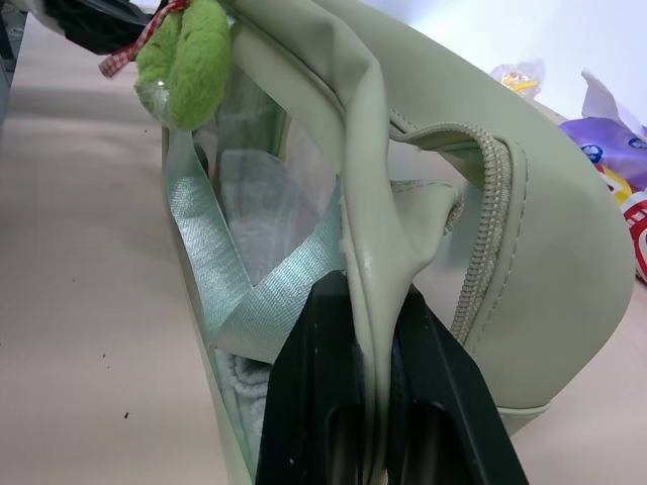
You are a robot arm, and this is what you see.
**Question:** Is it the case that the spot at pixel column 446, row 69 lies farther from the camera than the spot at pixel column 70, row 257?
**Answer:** no

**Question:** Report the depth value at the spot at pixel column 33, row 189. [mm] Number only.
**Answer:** 272

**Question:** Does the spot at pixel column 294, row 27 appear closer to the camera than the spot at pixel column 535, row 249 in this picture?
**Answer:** no

